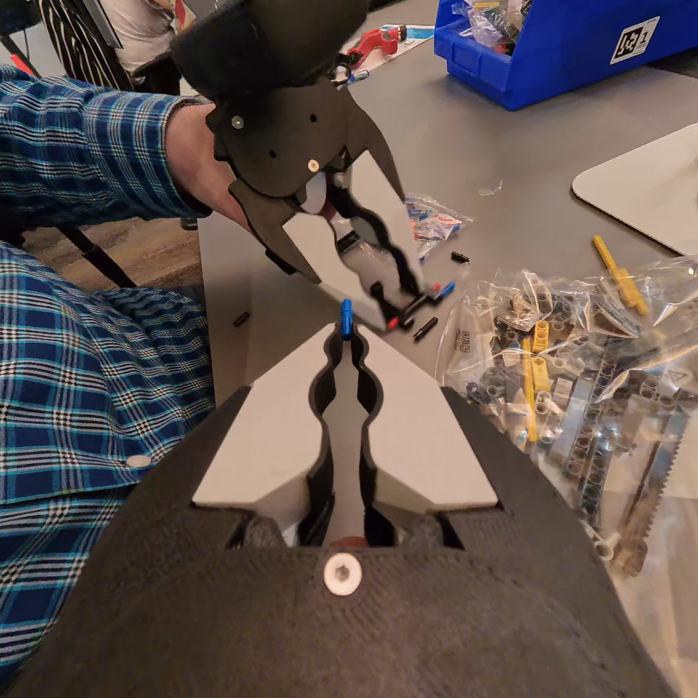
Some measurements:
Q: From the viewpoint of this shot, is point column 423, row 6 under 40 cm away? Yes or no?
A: no
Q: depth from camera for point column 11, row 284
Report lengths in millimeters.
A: I'd estimate 158 mm.
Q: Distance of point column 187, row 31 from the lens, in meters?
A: Depth: 0.127 m.
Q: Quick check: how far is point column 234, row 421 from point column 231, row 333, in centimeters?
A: Straight line: 21.0 cm.
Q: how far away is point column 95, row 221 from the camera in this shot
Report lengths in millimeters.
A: Roughly 288 mm from the viewpoint.
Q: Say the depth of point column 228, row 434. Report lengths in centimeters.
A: Roughly 7.8 cm.
